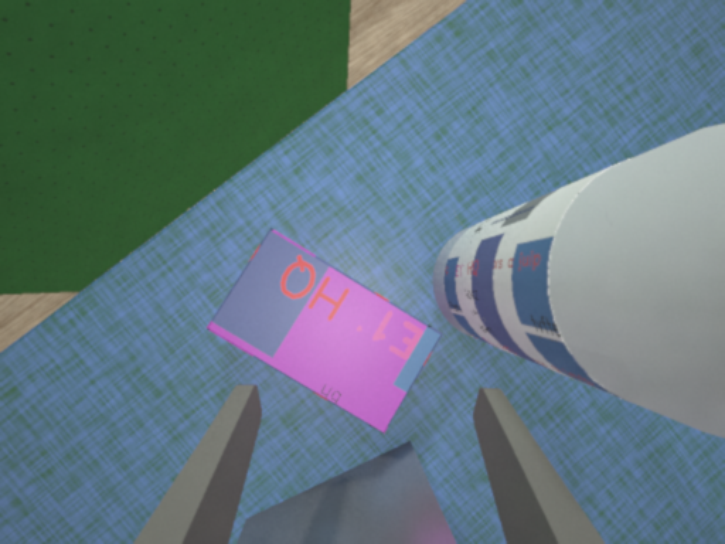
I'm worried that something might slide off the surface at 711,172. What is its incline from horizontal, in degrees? 66
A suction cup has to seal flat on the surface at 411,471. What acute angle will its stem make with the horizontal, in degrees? 0
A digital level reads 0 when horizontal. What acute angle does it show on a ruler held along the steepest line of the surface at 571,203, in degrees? 89
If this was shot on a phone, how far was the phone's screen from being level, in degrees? 4
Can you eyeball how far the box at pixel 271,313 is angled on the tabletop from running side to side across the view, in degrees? 32
